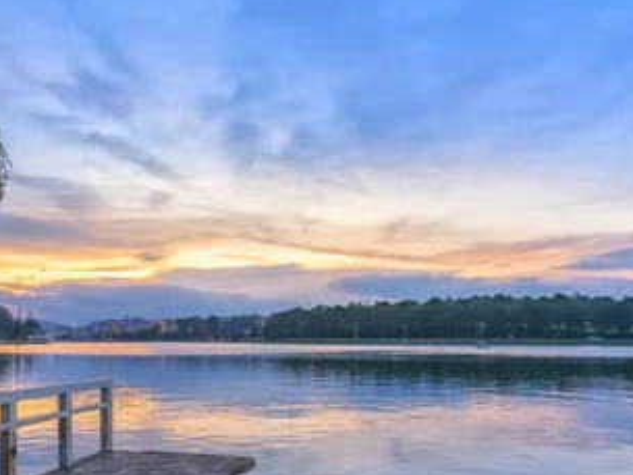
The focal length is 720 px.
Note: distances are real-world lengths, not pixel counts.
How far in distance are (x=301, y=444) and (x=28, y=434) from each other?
7.47 m

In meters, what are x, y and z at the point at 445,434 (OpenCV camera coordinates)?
(3.30, 5.15, 19.18)

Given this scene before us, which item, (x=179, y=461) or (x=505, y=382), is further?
(x=505, y=382)

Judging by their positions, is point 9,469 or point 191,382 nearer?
point 9,469

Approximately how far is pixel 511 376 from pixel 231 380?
1722 cm

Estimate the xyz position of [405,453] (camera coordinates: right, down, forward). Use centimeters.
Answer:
(193, 478, 1619)

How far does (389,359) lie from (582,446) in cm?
5669

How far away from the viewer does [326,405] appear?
2703cm

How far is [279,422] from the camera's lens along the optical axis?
21.8 m

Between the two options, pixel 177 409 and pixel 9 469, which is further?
pixel 177 409

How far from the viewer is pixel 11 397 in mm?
8693

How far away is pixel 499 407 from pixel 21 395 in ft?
68.1

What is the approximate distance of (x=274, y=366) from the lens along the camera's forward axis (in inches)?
2466

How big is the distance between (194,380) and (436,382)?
46.1ft

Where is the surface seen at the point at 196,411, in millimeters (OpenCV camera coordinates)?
(-4243, 6119, 24845)

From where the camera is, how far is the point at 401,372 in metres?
50.3

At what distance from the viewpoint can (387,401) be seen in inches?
1130

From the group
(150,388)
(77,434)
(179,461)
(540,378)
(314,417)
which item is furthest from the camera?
(540,378)

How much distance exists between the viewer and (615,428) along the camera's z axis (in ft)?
69.8

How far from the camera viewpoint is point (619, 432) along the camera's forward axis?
66.9ft

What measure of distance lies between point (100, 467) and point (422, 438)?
10174 millimetres

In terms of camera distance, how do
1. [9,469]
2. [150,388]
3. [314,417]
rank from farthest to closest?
[150,388]
[314,417]
[9,469]

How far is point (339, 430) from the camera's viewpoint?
1986 cm
